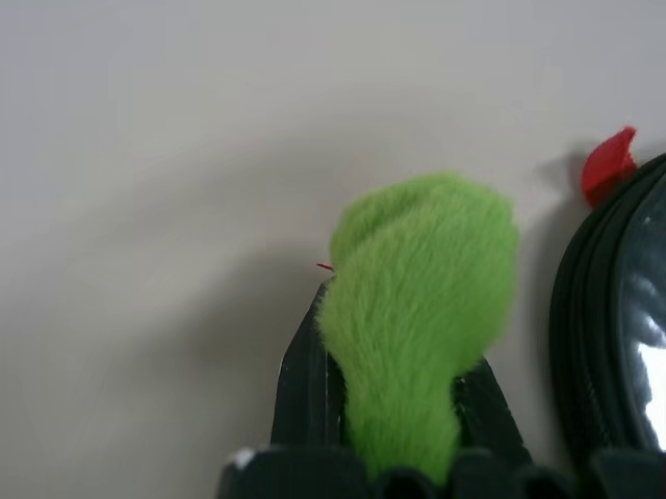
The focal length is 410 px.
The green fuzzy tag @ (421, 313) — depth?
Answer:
Estimated at 6.1 centimetres.
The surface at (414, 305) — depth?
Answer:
Estimated at 6.1 centimetres.
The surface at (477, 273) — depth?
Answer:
Estimated at 6.4 centimetres.
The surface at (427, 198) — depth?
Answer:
Estimated at 7.5 centimetres.
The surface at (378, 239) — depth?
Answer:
Estimated at 6.8 centimetres.
